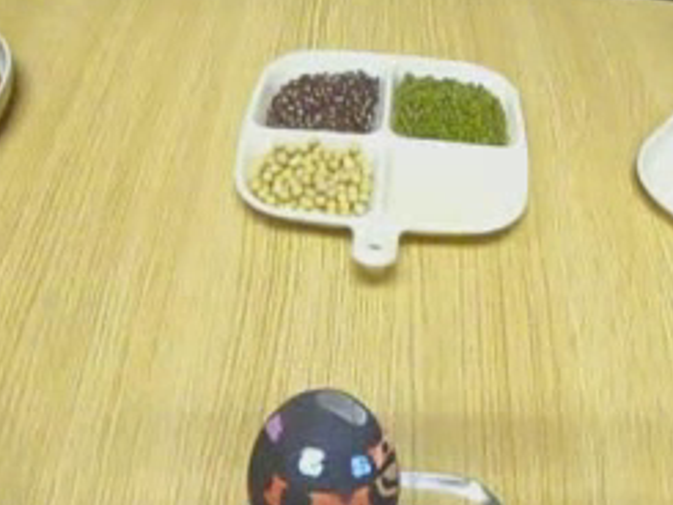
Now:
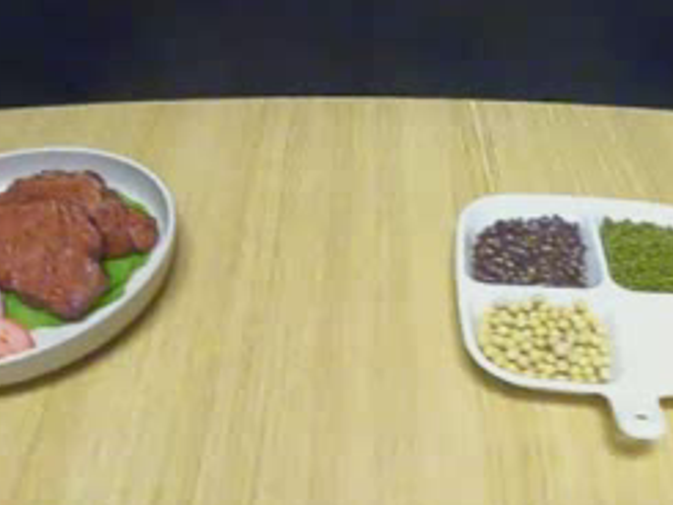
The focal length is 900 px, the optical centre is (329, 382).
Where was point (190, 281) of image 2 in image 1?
[22, 127]
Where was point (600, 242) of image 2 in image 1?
[392, 95]
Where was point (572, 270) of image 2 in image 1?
[359, 118]
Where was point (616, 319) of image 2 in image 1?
[385, 162]
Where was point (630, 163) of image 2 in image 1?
[457, 27]
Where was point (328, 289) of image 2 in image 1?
[138, 137]
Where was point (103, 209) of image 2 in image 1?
out of view
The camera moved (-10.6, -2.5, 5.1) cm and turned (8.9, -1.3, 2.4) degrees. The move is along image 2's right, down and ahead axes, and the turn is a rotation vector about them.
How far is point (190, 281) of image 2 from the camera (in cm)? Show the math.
Match in image 1: (22, 127)
Lens distortion: too large to triangulate
Depth by eye ~ 48.8 cm
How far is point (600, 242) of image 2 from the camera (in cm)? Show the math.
Match in image 1: (392, 95)
Lens distortion: too large to triangulate
Depth by eye ~ 47.1 cm
